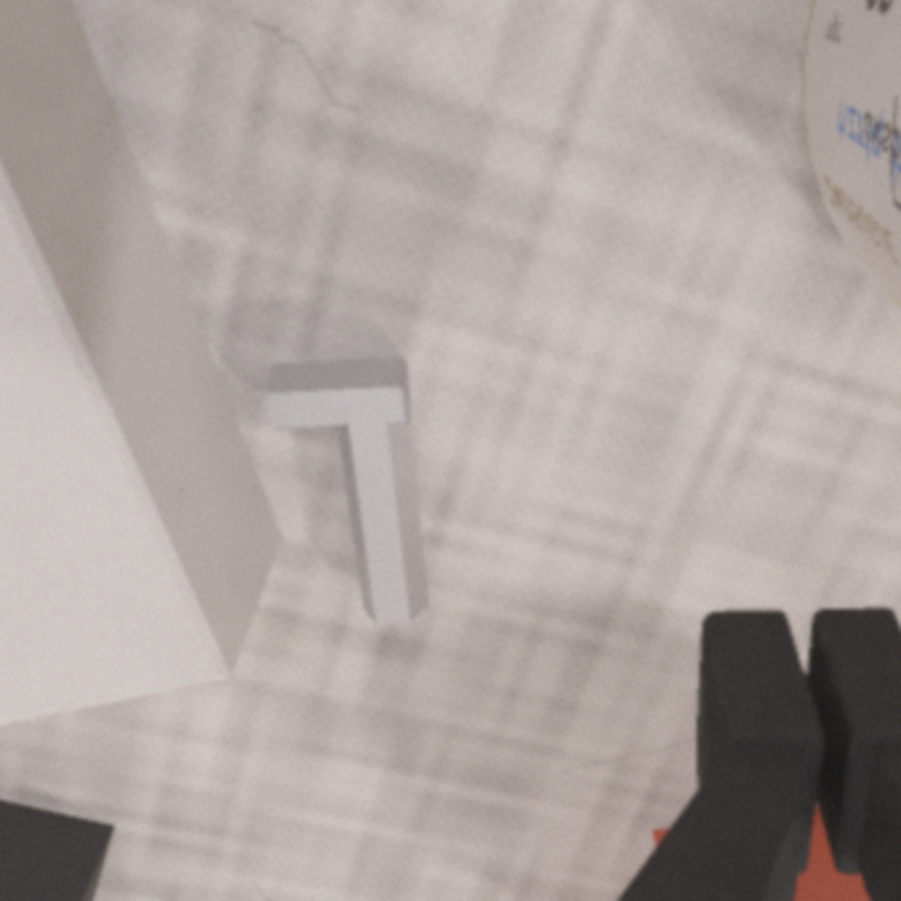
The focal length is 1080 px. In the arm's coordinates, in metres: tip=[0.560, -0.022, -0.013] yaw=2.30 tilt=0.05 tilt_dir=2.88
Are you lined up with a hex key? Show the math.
Hex key: pixel (369, 470)
Going straight down, the gripper lands at: (735, 517)
Offset right in the picture ≈ -0.044 m
Offset up in the picture ≈ 0.012 m
Picture right, in the arm's axes = (cos(yaw), sin(yaw)) = (cos(2.30), sin(2.30)) = (-0.666, 0.746)
Picture up, in the arm's axes = (-sin(yaw), cos(yaw)) = (-0.746, -0.666)
Move = offset right × picture right + offset up × picture up = -0.044 × (-0.666, 0.746) + 0.012 × (-0.746, -0.666) = (0.020, -0.041) m
Goal = tip + move = (0.560, -0.022) + (0.020, -0.041) = (0.580, -0.063) m
Distance to move = √(0.020² + (-0.041)²) = 0.046 m
Lined up (within 0.02 m)? 0.046 ≥ 0.02, so no
